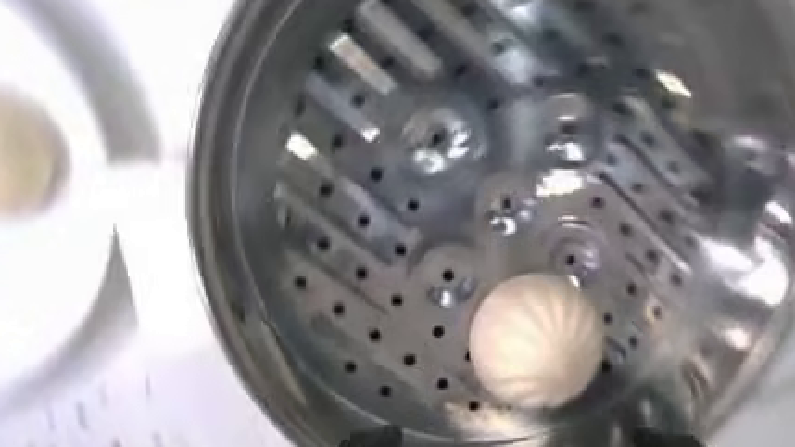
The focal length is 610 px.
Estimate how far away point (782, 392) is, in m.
0.528
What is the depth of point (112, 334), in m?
0.416
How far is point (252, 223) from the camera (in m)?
0.312
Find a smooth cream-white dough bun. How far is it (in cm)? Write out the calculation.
Position in the image: (534, 340)
Opposite edges: (469, 341), (603, 341)
Size in the image = 603 - 469 = 134 px
True size ≈ 7.6 cm
Distance from the camera = focal length · true size / size in the image = 610 · 7.6 / 134 = 34.6 cm
